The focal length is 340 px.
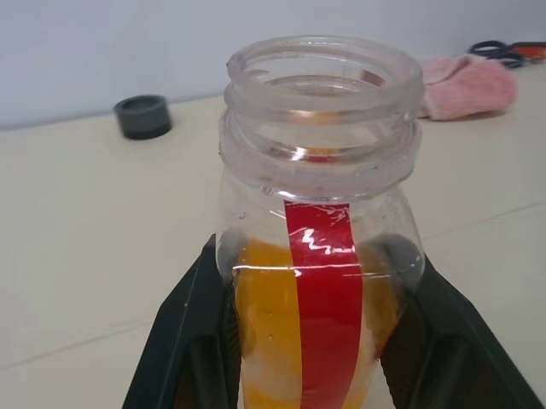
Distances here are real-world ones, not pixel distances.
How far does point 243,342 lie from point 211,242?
0.92 inches

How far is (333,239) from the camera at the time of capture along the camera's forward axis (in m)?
0.063

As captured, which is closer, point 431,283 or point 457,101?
point 431,283

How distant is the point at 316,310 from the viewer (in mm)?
60

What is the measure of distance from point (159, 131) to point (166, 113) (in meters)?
0.025

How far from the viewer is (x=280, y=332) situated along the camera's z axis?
0.064 m

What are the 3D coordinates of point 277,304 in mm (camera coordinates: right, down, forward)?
(1, 18, 62)

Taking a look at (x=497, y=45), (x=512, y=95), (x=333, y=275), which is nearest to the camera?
(x=333, y=275)

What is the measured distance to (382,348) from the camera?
7.1 centimetres

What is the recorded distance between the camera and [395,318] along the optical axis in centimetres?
6.6

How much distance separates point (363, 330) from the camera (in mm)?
63

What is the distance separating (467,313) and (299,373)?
0.035 metres

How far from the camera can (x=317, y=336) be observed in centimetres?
6.3

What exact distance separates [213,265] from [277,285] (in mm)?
17

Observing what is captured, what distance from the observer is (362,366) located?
0.069 meters

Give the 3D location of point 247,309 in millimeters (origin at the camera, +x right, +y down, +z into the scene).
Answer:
(-5, 20, 65)

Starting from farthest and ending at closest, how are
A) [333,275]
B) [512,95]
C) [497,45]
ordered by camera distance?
[497,45] > [512,95] > [333,275]

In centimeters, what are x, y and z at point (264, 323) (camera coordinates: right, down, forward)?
(-0.2, 2.2, 6.4)

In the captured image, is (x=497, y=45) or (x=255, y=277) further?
(x=497, y=45)

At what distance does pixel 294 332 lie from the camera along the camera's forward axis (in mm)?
63

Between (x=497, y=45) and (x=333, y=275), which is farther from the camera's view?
(x=497, y=45)
